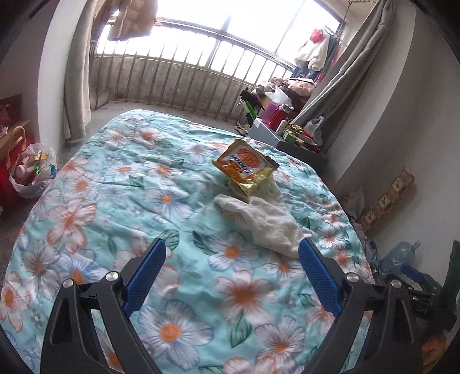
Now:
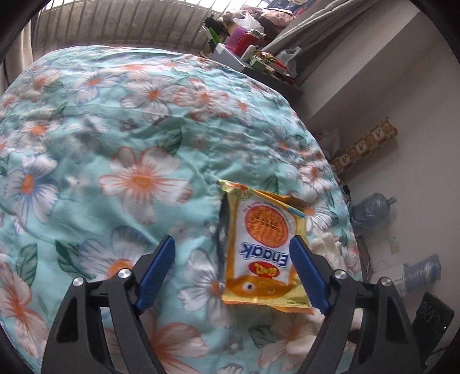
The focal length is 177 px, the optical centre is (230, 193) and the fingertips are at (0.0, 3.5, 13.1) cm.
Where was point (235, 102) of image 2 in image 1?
[282, 174]
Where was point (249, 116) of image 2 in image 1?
[291, 183]
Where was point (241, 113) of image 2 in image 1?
[286, 181]
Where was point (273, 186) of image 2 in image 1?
[307, 224]
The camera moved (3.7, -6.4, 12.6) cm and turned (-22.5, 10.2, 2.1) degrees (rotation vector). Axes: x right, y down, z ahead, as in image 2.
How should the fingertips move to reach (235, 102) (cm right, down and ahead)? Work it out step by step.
In image 1: (282, 174)
Lens distortion: too large to triangulate
Estimated depth ≈ 21.1 cm
Right of the camera ≈ 0.7 cm
Down from the camera ≈ -12.0 cm
From the fingertips = (right, down, depth) - fingertips = (0.7, -12.0, 21.1) - (0.0, 3.5, 13.1) = (0.7, -15.5, 8.0) cm
Is that point where the fingertips would close? no
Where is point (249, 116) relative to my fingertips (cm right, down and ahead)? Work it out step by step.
In image 1: (291, 183)
Lens distortion: too large to triangulate
Estimated depth ≈ 21.0 cm
Right of the camera ≈ 2.4 cm
Down from the camera ≈ -9.8 cm
From the fingertips = (right, down, depth) - fingertips = (2.4, -9.8, 21.0) - (0.0, 3.5, 13.1) = (2.4, -13.3, 7.9) cm
Is that point where the fingertips would close? no
